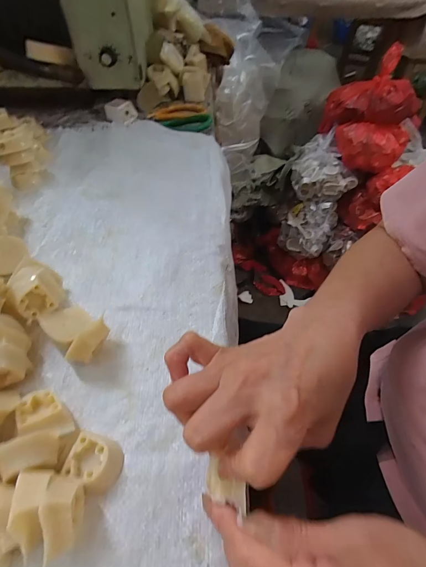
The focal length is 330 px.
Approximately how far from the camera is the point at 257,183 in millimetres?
1185

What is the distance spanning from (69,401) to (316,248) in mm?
1061

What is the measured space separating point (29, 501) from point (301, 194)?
1.193 meters

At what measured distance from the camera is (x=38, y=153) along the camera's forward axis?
49.5 cm

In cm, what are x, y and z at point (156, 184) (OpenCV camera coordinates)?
(-7.8, -13.7, 45.5)

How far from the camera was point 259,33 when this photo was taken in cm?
116.3

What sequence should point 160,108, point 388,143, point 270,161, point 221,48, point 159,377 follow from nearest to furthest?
point 159,377 → point 160,108 → point 221,48 → point 388,143 → point 270,161

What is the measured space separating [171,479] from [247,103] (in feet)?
3.645

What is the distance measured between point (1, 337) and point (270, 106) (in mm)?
1197

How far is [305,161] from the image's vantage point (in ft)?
3.849

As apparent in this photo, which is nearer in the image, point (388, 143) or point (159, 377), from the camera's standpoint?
point (159, 377)

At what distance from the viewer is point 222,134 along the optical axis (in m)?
1.049

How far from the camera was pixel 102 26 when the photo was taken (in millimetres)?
526

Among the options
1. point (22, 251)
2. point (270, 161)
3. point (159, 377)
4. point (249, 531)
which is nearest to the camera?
point (249, 531)

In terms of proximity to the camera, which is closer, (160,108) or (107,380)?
(107,380)

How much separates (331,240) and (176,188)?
2.899ft

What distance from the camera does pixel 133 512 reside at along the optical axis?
22.7cm

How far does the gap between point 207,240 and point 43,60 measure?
0.452 metres

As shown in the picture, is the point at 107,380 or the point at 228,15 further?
the point at 228,15

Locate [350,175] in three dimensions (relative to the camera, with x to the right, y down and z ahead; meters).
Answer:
(0.468, -0.368, 1.120)

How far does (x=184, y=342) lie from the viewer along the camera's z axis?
208 mm

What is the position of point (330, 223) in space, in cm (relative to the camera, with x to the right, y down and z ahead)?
(42.9, -22.0, 120.7)

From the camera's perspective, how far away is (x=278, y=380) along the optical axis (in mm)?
179
